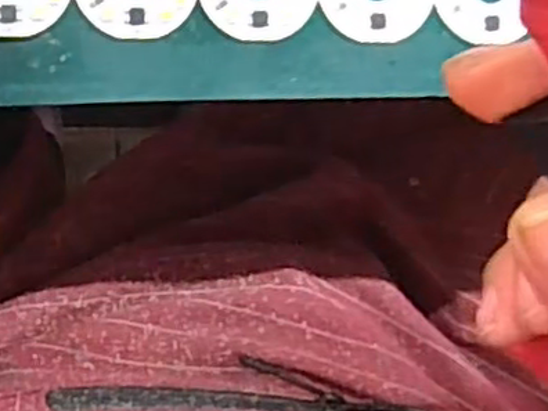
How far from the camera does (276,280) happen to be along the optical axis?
297 millimetres

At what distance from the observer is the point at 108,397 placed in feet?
0.78

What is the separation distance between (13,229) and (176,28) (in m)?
0.13

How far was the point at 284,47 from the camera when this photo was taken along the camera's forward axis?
0.22 metres

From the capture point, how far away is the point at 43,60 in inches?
7.75

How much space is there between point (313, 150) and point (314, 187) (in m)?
0.03

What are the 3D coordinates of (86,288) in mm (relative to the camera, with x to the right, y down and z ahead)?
(-64, 28, 281)

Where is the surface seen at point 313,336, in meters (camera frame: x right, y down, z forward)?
(0.012, 0.045, 0.296)

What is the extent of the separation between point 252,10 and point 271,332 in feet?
0.40

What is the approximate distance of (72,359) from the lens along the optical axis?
10.23 inches

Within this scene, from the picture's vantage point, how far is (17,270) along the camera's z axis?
0.29 m

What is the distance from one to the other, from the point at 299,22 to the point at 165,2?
1.36 inches

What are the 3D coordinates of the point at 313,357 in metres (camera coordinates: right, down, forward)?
(0.012, 0.051, 0.288)

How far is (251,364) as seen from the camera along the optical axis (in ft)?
0.92

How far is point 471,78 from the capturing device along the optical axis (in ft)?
0.59

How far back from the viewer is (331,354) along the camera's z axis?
293mm
